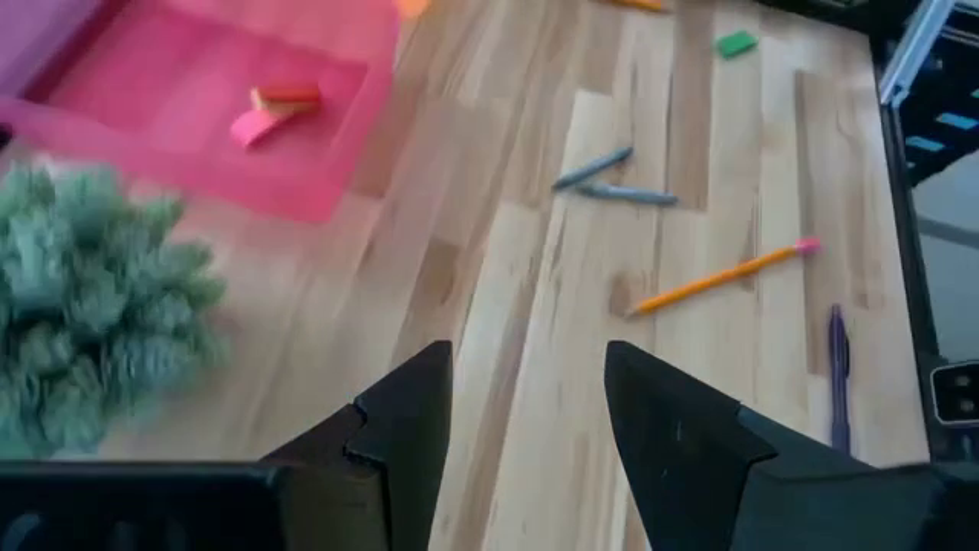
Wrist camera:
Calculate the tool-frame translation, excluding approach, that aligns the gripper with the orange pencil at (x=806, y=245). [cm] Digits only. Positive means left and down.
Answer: (-25.7, 6.0)
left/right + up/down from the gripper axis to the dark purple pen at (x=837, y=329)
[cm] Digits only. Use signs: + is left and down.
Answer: (-26.8, 11.8)
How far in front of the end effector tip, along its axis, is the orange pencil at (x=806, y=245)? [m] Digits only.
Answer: 0.309
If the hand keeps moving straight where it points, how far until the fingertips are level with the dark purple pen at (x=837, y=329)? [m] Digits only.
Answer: 0.265
